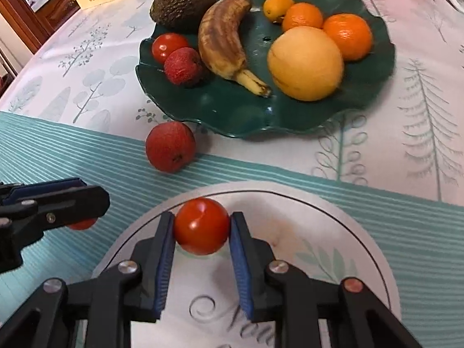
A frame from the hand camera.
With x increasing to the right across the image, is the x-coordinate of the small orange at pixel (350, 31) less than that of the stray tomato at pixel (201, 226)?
no

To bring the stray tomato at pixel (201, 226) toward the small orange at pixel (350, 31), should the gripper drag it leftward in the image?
no

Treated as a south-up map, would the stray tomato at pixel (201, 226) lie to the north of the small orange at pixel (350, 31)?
yes

